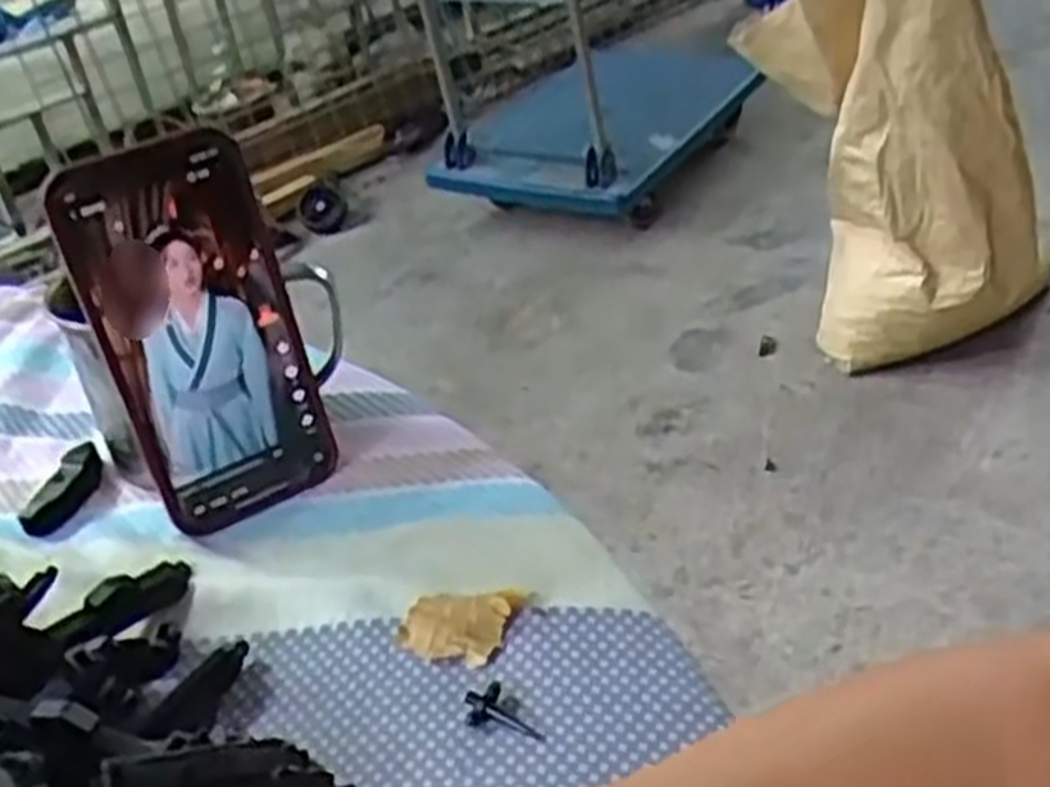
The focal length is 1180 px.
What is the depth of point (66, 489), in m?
0.515
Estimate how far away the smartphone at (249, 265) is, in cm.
47.7
